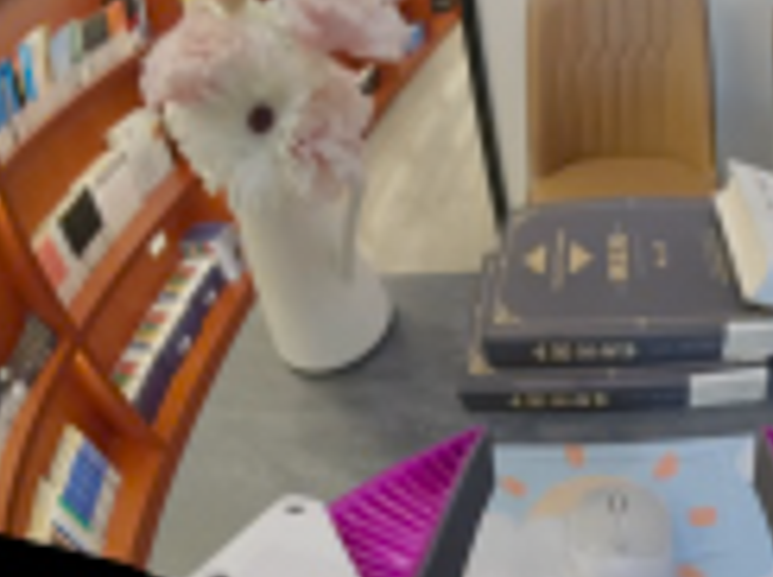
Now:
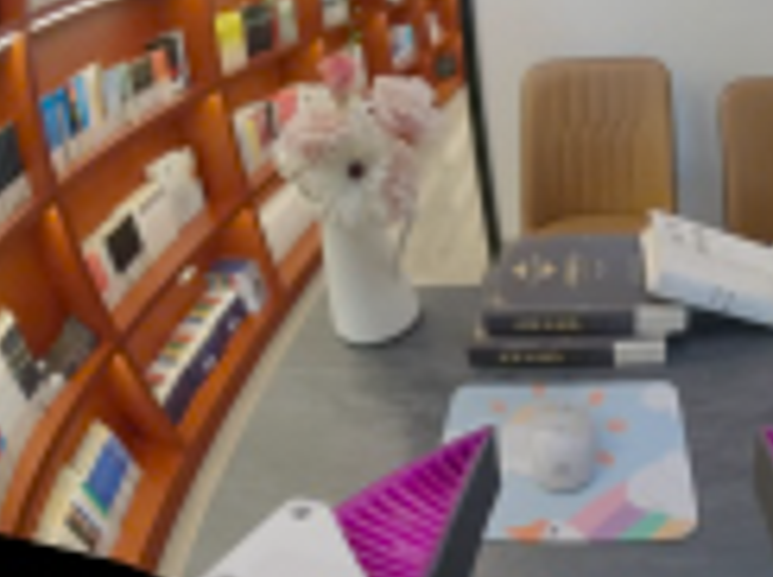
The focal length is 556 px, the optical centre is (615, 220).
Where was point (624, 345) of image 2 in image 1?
[704, 378]
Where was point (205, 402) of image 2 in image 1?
[181, 393]
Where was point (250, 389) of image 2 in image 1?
[231, 371]
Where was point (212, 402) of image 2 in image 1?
[187, 392]
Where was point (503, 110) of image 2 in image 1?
[505, 37]
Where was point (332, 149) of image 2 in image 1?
[211, 84]
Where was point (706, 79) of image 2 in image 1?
out of view
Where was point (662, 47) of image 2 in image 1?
out of view
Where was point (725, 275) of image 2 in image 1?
out of view
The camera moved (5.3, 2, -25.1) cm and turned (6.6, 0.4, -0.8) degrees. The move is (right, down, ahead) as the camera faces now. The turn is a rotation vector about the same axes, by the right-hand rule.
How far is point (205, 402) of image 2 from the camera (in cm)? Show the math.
In image 1: (181, 393)
Lens distortion: too large to triangulate
Depth by eye ≈ 136.0 cm
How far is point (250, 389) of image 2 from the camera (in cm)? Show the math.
In image 1: (231, 371)
Lens distortion: too large to triangulate
Depth by eye ≈ 156.4 cm
